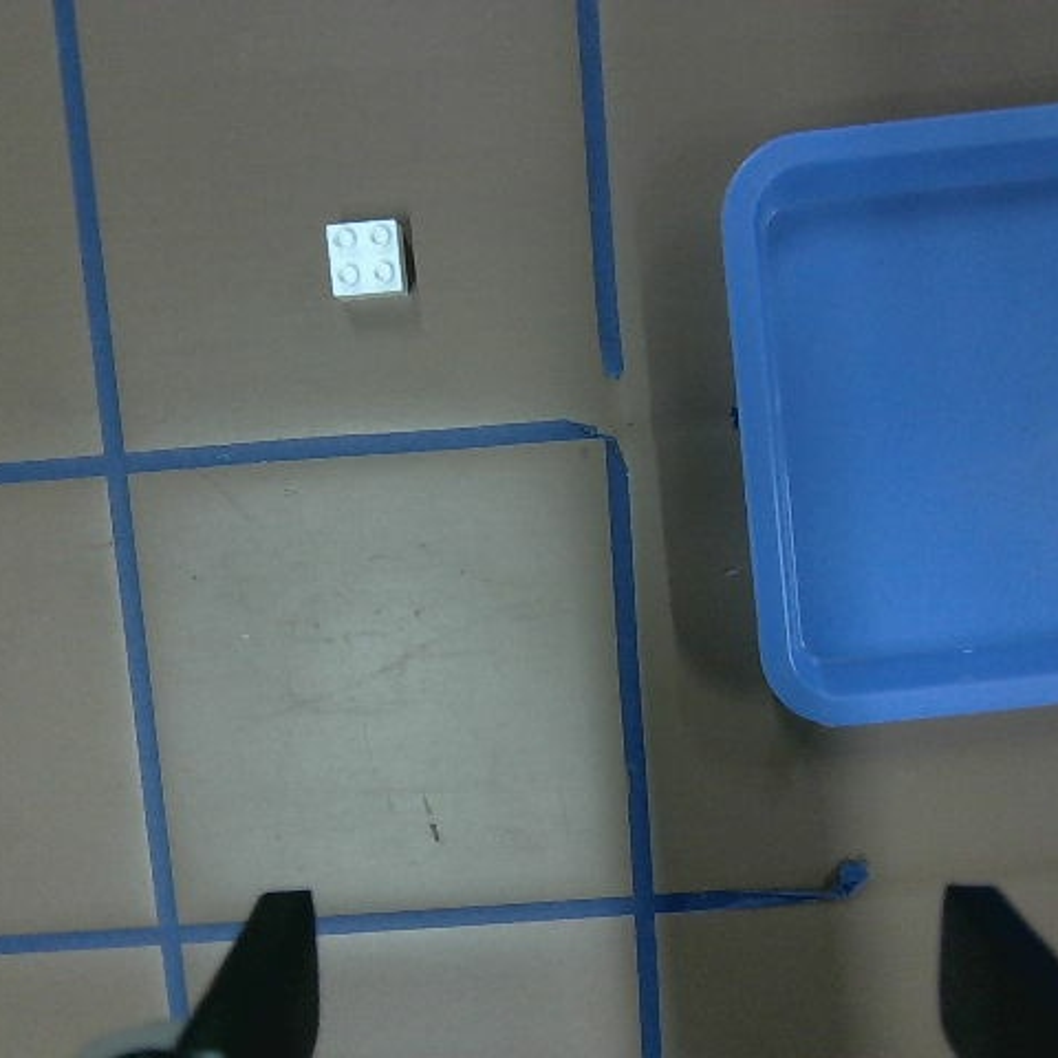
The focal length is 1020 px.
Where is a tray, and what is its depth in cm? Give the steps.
Pixel: (992, 309)
Edges: (983, 112), (1038, 703)
Size in pixels = √((1038 - 983)² + (703 - 112)²) = 594 px
Physical size ≈ 26.5 cm
Distance from the camera = focal length · physical size / size in pixels = 1020 · 26.5 / 594 = 45.5 cm
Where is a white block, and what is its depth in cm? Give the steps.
Pixel: (364, 247)
Edges: (363, 222), (370, 297)
Size in pixels = √((370 - 363)² + (297 - 222)²) = 75 px
Physical size ≈ 3.4 cm
Distance from the camera = focal length · physical size / size in pixels = 1020 · 3.4 / 75 = 46.2 cm
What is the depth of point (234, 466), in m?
0.496
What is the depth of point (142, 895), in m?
0.519
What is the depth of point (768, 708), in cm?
50.4
